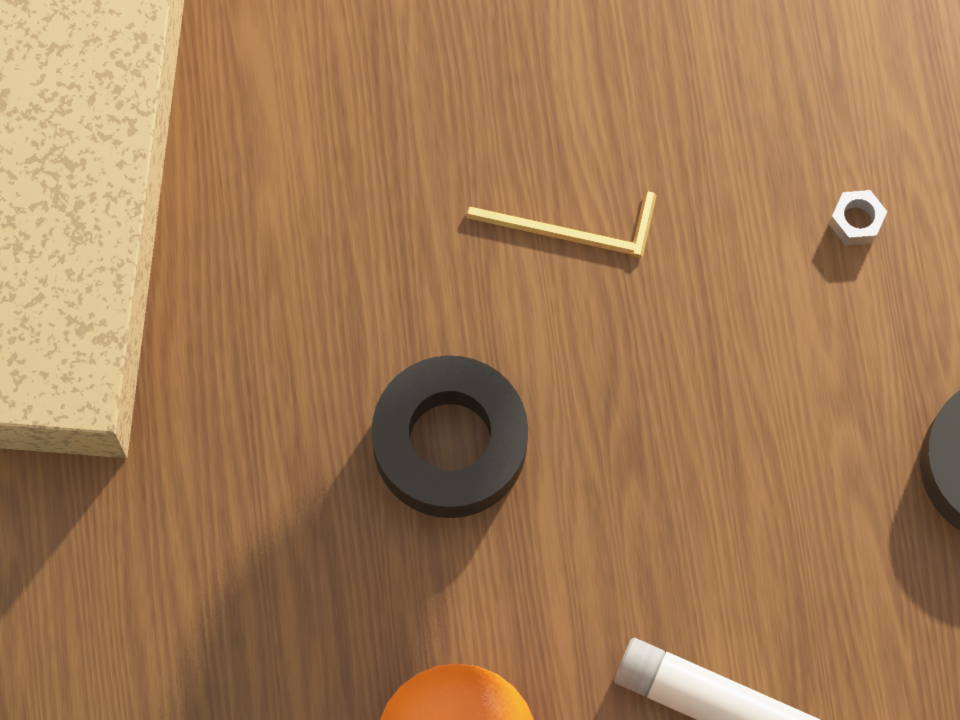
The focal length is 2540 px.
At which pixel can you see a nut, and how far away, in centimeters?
(865,204), 102.6 centimeters

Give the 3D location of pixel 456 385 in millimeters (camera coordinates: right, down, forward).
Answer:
(-9, 10, 989)

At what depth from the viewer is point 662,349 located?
1.01 m

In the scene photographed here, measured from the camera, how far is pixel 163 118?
1.02m

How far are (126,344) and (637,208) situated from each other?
0.21 m

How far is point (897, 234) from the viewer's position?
1.03 meters

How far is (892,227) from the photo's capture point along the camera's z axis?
1030mm

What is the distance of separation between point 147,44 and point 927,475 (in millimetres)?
352

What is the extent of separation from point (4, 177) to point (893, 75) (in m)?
0.36

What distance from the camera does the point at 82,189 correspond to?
3.252ft

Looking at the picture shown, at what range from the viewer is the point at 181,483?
99.6 cm

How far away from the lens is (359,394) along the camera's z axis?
3.305 feet

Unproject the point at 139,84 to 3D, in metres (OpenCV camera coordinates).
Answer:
(-0.135, -0.109, 1.004)

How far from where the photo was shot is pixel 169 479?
3.269 ft

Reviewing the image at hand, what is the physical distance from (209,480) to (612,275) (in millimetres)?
181

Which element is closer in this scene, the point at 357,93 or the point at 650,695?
the point at 650,695
